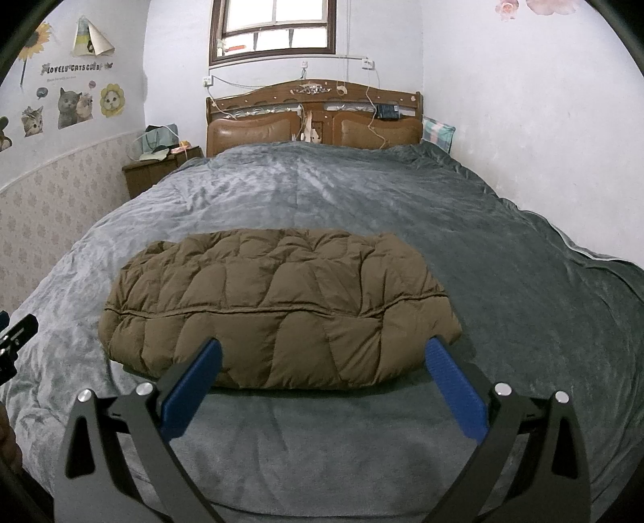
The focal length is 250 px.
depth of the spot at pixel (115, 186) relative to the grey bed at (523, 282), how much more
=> about 1.08 m
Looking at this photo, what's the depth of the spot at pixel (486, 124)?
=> about 1.04 m
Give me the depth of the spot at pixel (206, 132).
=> about 1.94 m
